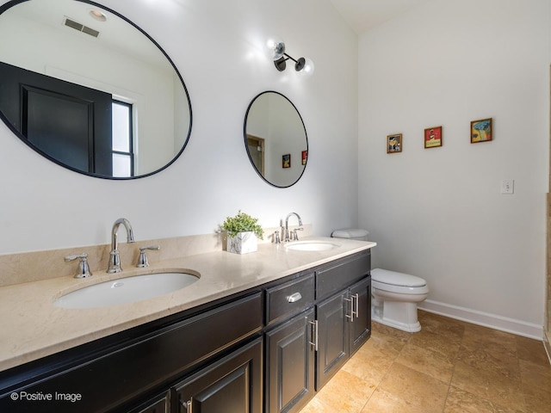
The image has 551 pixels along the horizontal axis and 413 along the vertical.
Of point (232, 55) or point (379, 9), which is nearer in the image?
point (232, 55)

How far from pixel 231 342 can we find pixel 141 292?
450 mm

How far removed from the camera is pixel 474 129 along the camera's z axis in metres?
2.16

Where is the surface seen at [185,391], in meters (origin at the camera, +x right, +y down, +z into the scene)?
(-0.27, 0.55, 0.75)

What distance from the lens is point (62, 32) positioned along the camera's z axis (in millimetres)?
978

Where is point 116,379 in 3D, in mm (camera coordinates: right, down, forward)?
(-388, 424, 616)

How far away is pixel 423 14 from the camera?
2.43 m

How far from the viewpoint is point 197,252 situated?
54.1 inches

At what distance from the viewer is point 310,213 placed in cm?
221

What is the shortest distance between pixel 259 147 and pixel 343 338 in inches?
53.6

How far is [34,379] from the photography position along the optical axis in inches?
19.9

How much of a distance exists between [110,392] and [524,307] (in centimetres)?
276

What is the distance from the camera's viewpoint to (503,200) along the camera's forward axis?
2062 mm

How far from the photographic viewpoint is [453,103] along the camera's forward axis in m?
2.27

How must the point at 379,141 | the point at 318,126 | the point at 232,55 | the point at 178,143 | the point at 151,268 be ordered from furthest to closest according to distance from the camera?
the point at 379,141
the point at 318,126
the point at 232,55
the point at 178,143
the point at 151,268

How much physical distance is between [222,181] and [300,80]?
120 centimetres

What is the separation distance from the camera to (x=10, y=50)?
2.87 feet

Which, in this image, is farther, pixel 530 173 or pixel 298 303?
pixel 530 173

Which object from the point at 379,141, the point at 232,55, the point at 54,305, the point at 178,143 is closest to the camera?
the point at 54,305

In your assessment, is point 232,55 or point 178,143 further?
point 232,55

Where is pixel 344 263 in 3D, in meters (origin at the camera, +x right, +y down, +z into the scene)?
(0.42, 0.35, 1.54)

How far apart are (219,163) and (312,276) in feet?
2.75

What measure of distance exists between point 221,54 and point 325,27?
138 cm
